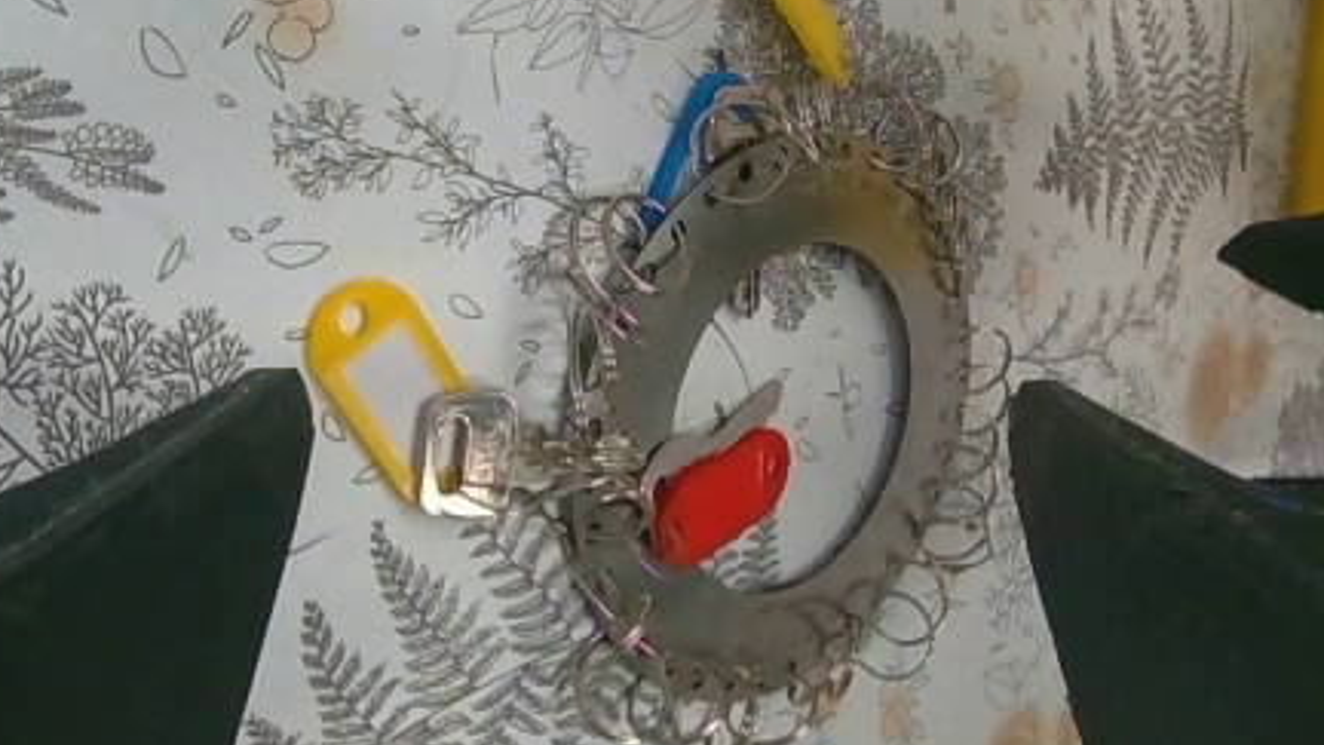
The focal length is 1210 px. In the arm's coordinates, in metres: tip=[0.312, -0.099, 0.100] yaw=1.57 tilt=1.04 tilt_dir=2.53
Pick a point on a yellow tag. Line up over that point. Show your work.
Yellow tag: pixel (378, 360)
Spot straight below the gripper: (325, 328)
Gap right in the image ≈ 0.010 m
Gap up in the image ≈ -0.007 m
Image right, in the arm's axes = (cos(yaw), sin(yaw)) = (cos(1.57), sin(1.57)) = (0.001, 1.000)
Image up, in the arm's axes = (-sin(yaw), cos(yaw)) = (-1.000, 0.001)
Move = gap right · image right + gap up · image up = 0.010 · (0.001, 1.000) + (-0.007) · (-1.000, 0.001) = (0.007, 0.010) m
New position = tip + move = (0.312, -0.099) + (0.007, 0.010) = (0.319, -0.089) m
Distance to move = √(0.007² + 0.010²) = 0.012 m
Lined up before the move (within 0.02 m)? 0.012 < 0.02, so yes
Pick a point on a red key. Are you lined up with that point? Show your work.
Red key: pixel (727, 492)
Spot straight below the gripper: (325, 328)
Gap right in the image ≈ 0.096 m
Gap up in the image ≈ -0.046 m
Image right, in the arm's axes = (cos(yaw), sin(yaw)) = (cos(1.57), sin(1.57)) = (0.001, 1.000)
Image up, in the arm's axes = (-sin(yaw), cos(yaw)) = (-1.000, 0.001)
Move = gap right · image right + gap up · image up = 0.096 · (0.001, 1.000) + (-0.046) · (-1.000, 0.001) = (0.046, 0.096) m
New position = tip + move = (0.312, -0.099) + (0.046, 0.096) = (0.358, -0.003) m
Distance to move = √(0.046² + 0.096²) = 0.106 m
Lined up (within 0.02 m)? 0.106 ≥ 0.02, so no
